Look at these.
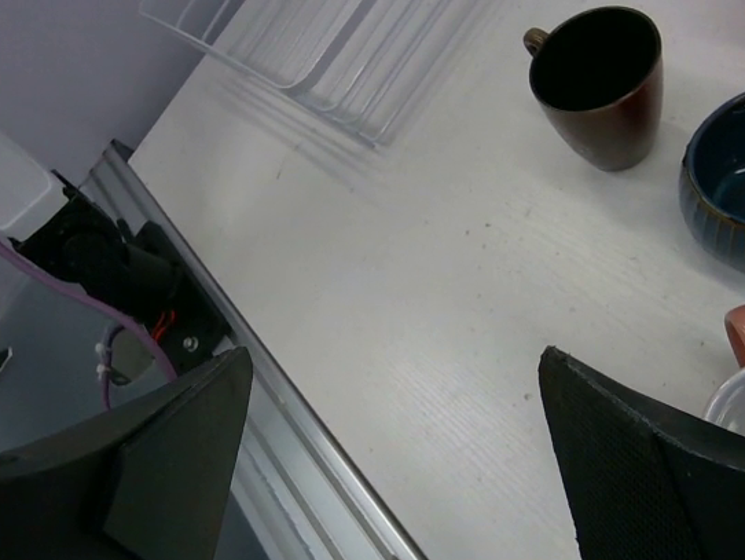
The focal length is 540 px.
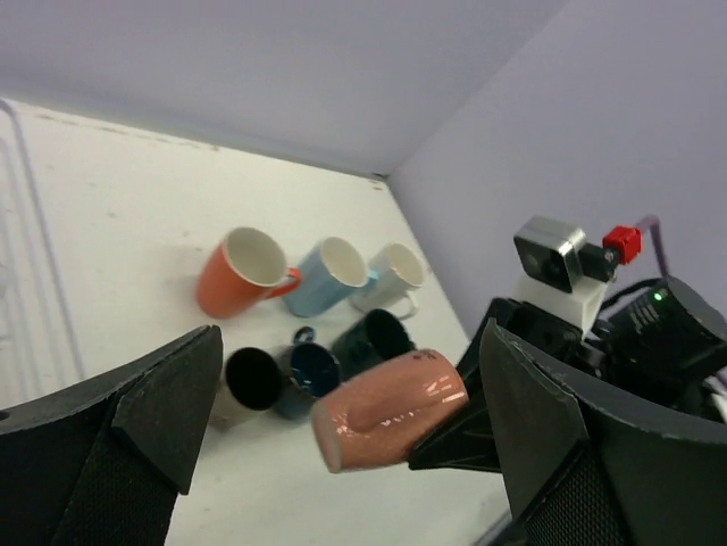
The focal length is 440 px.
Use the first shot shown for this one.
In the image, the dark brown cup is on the right.
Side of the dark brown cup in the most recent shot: left.
